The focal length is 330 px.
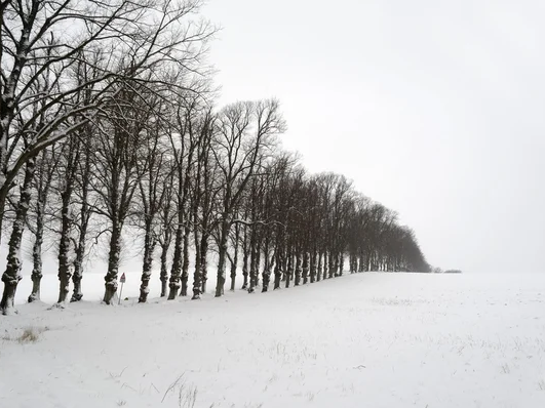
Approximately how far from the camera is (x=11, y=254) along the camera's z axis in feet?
42.5

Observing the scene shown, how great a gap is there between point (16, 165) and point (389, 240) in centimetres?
7524

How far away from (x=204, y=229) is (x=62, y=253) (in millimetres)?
8277

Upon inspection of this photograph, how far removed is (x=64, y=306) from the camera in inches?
591

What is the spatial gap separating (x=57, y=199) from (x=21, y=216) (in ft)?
27.9

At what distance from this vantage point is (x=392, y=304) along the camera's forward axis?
22335 millimetres

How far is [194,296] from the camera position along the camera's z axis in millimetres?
22994

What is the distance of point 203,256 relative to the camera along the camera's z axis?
2589 cm

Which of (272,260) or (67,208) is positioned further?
(272,260)

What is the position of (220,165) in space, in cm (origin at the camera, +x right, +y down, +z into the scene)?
(-391, -288, 2501)

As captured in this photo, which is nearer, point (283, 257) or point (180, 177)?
point (180, 177)

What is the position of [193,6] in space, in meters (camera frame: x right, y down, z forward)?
(-2.21, -5.54, 9.36)

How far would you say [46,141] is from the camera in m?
8.33

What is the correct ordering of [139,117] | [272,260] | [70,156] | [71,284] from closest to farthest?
1. [139,117]
2. [70,156]
3. [272,260]
4. [71,284]

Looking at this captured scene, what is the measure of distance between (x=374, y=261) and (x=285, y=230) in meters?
49.7

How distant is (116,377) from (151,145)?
599 inches

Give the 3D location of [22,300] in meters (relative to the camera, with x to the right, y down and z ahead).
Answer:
(-26.59, 10.31, 35.44)

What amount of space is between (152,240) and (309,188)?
19.2m

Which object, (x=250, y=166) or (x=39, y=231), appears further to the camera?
(x=250, y=166)

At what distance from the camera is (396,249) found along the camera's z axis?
7978 centimetres

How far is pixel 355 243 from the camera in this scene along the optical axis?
5273 cm

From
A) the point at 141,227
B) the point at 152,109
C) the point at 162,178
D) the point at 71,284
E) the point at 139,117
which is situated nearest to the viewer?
the point at 152,109

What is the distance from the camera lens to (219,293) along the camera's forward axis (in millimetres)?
25167
